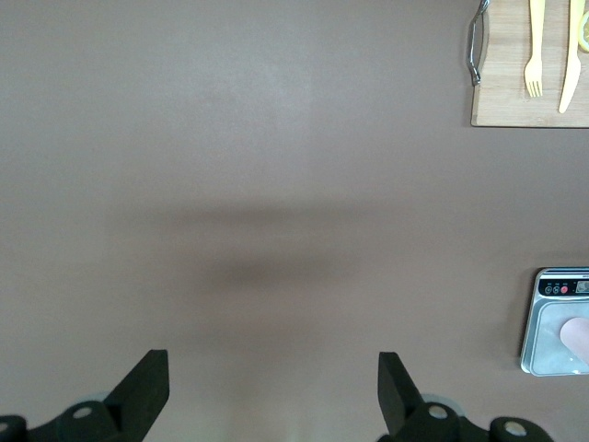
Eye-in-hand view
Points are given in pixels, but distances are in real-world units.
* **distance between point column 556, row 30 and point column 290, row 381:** 70 centimetres
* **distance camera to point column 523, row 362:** 64 centimetres
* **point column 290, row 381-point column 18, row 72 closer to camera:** point column 18, row 72
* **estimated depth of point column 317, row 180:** 56 centimetres
